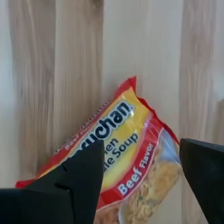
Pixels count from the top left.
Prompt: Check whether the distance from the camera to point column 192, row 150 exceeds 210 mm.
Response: no

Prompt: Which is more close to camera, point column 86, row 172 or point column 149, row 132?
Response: Pretty sure it's point column 86, row 172.

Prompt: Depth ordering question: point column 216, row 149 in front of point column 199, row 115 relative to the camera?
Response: yes

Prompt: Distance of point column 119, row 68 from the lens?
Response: About 200 mm.

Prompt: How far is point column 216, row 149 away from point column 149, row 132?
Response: That's roughly 113 mm.

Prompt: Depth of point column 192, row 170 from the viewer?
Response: It's about 87 mm away.

